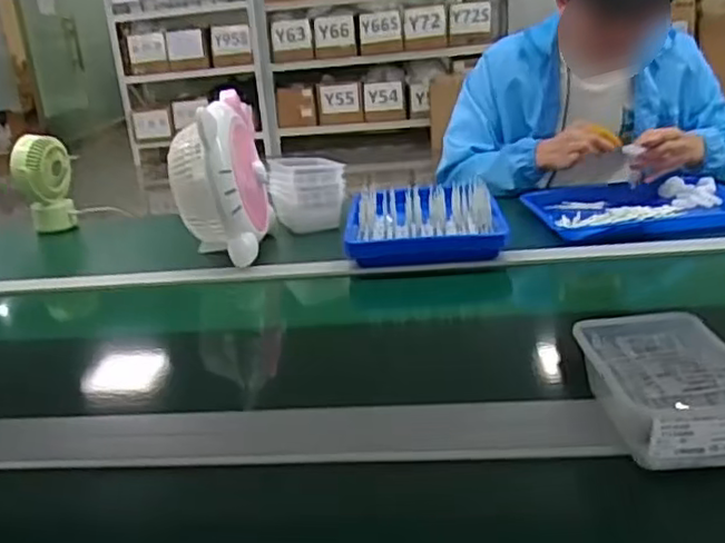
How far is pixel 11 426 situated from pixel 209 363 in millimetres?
781

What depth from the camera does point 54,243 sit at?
1552mm

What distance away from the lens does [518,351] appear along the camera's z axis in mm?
1211

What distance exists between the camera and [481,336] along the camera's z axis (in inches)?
47.27

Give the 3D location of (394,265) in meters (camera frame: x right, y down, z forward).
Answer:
(0.049, -0.009, 1.110)

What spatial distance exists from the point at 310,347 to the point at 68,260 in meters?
0.614

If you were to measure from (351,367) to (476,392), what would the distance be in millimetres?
273

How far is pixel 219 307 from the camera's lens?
1.196 metres

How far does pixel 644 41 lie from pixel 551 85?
0.189 m

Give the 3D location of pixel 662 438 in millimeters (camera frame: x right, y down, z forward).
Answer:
(236, 132, 581)

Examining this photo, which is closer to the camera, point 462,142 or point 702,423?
point 702,423

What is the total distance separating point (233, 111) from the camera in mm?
1185

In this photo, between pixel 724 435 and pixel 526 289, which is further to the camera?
pixel 526 289

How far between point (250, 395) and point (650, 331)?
77.8 centimetres

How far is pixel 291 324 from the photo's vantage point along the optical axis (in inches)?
54.79

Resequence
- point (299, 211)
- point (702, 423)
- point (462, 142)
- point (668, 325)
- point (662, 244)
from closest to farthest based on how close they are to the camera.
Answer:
point (702, 423) → point (668, 325) → point (662, 244) → point (299, 211) → point (462, 142)

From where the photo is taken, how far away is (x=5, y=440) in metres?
1.687

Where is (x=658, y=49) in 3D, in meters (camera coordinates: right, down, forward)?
(0.581, -0.437, 1.447)

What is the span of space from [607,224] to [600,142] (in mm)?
182

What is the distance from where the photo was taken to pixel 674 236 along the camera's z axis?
45.60 inches

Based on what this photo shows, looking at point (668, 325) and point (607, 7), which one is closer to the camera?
point (668, 325)

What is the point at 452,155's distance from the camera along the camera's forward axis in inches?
59.66

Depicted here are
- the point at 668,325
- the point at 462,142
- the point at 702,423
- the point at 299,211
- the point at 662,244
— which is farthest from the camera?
the point at 462,142
